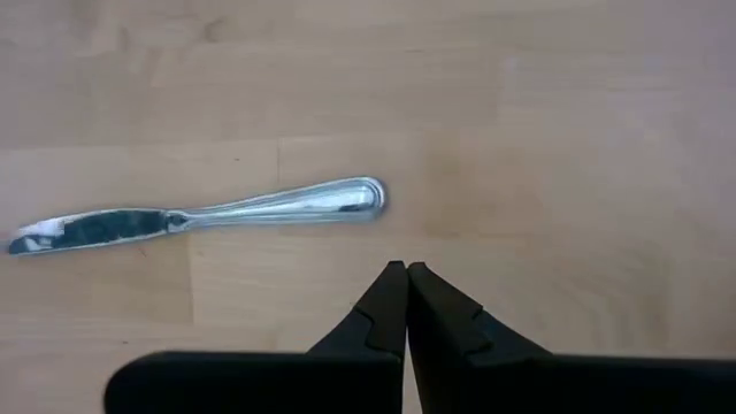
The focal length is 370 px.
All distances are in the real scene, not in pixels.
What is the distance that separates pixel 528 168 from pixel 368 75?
0.263 feet

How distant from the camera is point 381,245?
170mm

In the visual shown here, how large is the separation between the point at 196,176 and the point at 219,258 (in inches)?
1.70

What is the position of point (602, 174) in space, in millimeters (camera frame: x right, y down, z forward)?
(93, -14, 148)

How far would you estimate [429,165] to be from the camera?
16.3 centimetres

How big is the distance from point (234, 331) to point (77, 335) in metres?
0.10

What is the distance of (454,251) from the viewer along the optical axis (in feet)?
0.53

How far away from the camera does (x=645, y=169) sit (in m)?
0.14

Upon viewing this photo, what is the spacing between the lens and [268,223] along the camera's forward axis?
7.12 inches

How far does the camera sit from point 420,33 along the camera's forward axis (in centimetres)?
16.1

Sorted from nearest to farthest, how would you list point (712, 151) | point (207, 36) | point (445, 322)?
point (445, 322) < point (712, 151) < point (207, 36)

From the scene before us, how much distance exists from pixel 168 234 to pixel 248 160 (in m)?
0.06

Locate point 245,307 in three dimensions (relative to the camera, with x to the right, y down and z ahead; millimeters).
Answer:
(-63, 50, 187)

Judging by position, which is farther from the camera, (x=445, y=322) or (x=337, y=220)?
(x=337, y=220)

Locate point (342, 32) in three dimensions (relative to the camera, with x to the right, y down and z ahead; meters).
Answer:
(-0.013, -0.080, 0.168)

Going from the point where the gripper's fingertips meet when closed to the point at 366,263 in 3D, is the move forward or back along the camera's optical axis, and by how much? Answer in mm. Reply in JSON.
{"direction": "forward", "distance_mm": 62}

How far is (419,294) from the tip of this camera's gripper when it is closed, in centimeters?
2.7

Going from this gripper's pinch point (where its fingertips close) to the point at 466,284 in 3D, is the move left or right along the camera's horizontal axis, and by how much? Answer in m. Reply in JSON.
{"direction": "right", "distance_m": 0.032}

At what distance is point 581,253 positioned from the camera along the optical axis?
0.496 feet

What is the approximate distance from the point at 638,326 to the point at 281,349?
6.21 inches

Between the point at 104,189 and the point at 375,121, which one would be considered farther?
the point at 104,189

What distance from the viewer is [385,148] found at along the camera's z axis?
16.7cm

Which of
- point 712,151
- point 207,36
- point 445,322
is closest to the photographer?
point 445,322

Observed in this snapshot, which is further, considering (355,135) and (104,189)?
(104,189)

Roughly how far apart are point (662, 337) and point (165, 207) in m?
0.23

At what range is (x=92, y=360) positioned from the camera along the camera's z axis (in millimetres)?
209

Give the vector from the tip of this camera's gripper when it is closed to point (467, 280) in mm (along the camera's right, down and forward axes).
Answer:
(32, 13, 53)
